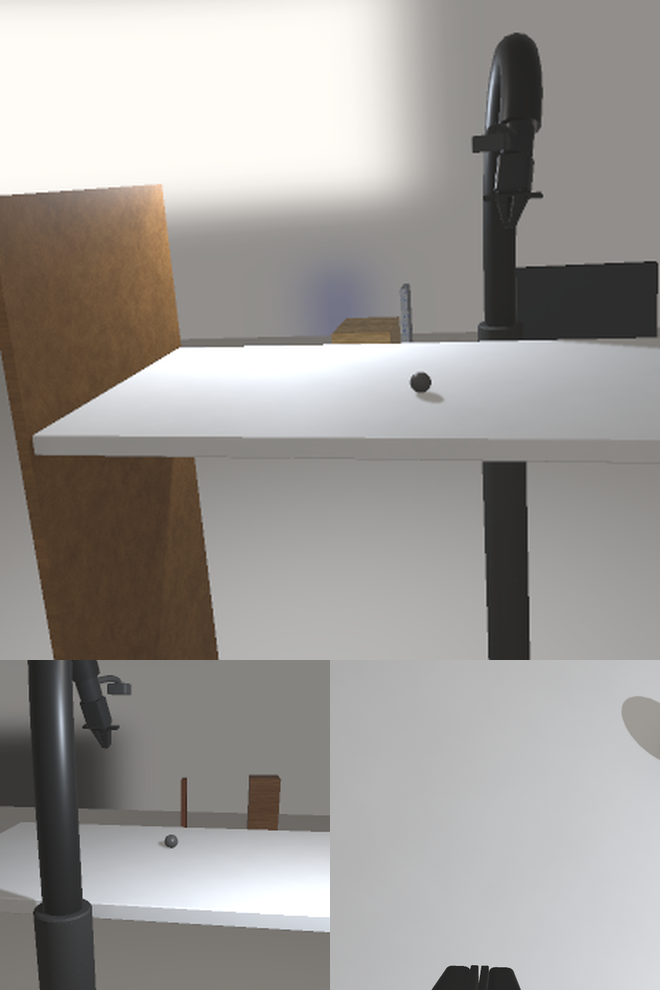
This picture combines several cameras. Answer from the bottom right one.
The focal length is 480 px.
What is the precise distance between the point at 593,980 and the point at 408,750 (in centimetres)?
21.5

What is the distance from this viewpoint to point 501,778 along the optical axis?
1.148 ft

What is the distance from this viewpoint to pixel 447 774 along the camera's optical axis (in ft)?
1.159

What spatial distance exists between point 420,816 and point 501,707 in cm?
9.8

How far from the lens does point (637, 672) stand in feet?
1.112

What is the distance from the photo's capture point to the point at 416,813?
0.356 metres

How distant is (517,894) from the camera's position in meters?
0.351

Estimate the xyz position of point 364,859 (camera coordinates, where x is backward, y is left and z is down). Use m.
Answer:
(-0.360, 0.095, 0.025)

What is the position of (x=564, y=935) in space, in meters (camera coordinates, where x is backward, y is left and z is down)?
(-0.349, -0.051, 0.081)

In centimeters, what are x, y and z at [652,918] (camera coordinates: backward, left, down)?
(-34.3, -11.4, 6.8)

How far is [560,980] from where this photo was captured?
350 millimetres

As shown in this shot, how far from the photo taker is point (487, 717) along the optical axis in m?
0.349

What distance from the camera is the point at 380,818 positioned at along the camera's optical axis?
35.9 cm

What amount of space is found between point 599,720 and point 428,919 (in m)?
0.192

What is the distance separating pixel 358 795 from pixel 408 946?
0.117 meters

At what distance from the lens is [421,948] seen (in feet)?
1.176
